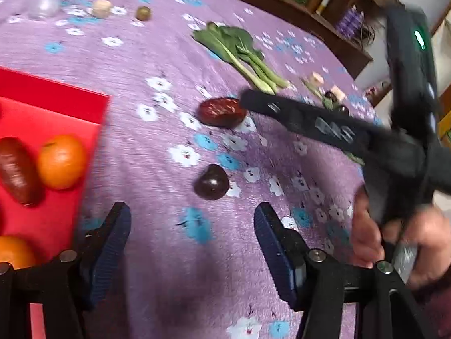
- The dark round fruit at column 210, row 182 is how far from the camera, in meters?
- Close to 0.18 meters.
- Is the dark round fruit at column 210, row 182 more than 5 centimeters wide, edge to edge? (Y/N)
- N
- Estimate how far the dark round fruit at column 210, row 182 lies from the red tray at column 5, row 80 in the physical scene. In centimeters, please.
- Around 19 centimeters, point to point.
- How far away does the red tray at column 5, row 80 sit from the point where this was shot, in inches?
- Approximately 6 inches.
